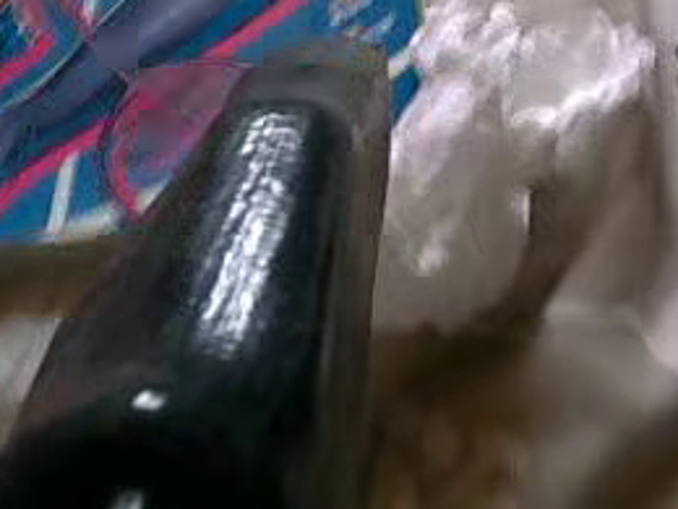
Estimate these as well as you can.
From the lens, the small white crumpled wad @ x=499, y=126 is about 7.1 inches away.
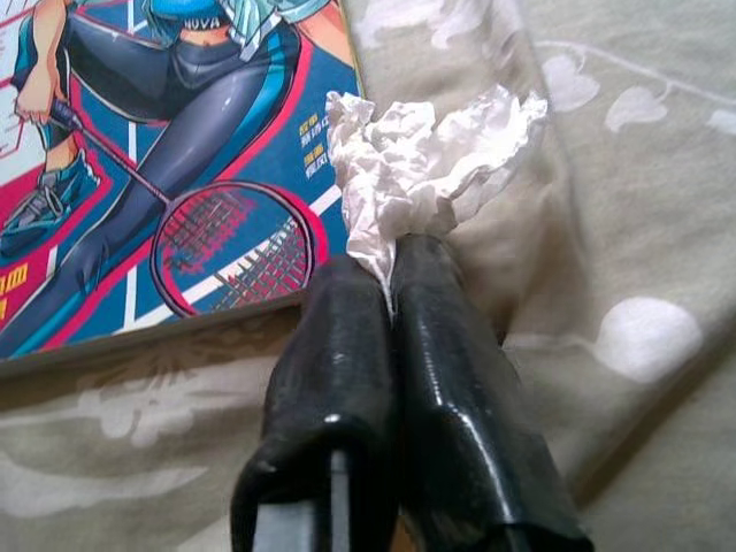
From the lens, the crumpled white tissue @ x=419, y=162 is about 4.7 inches away.
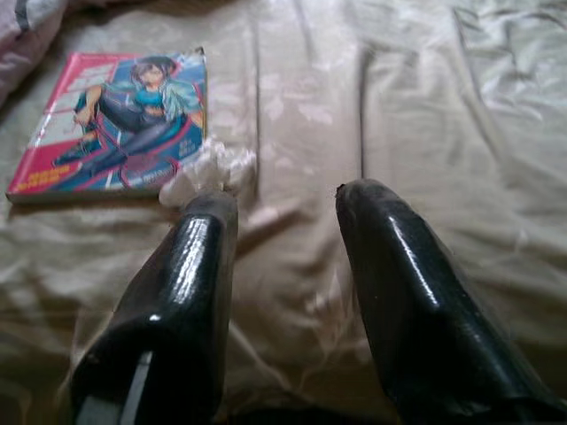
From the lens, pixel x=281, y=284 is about 10.4 inches away.
